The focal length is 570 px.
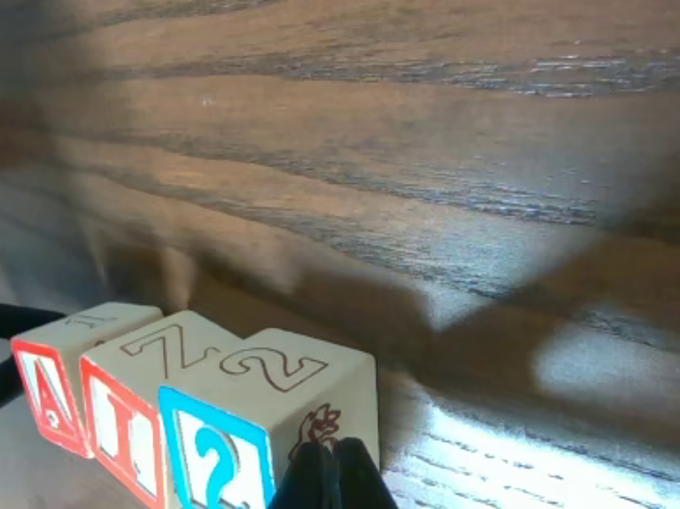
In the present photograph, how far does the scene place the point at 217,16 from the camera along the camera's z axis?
0.112 metres

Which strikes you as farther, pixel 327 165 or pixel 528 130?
pixel 327 165

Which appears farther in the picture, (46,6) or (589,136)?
(46,6)

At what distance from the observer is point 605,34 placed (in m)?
0.072

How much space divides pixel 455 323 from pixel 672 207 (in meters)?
0.037

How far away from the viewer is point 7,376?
160mm

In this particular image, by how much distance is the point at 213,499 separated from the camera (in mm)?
102

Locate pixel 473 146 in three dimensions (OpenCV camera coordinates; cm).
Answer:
(2.0, -1.6, 8.7)

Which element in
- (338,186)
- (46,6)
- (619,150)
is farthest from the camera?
(46,6)

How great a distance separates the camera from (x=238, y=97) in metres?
0.114

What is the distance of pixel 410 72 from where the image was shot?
0.090 meters

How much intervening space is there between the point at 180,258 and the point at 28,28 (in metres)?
0.081

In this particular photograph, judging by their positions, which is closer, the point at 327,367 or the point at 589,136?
the point at 589,136

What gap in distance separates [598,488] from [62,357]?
0.382 feet

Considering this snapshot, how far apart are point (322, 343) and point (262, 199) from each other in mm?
32

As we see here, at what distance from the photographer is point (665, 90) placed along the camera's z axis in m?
0.070

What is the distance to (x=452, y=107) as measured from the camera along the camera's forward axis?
0.087m

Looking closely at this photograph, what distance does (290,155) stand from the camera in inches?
4.30

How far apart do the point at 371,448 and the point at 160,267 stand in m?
0.073

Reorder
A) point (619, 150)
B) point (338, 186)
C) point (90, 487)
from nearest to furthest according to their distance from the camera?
point (619, 150)
point (338, 186)
point (90, 487)

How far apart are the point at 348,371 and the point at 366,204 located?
0.030 meters

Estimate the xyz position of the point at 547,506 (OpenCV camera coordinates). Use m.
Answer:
(0.035, 0.042, 0.095)

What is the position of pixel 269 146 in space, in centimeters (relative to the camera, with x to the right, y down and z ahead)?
(-1.4, -2.1, 11.2)
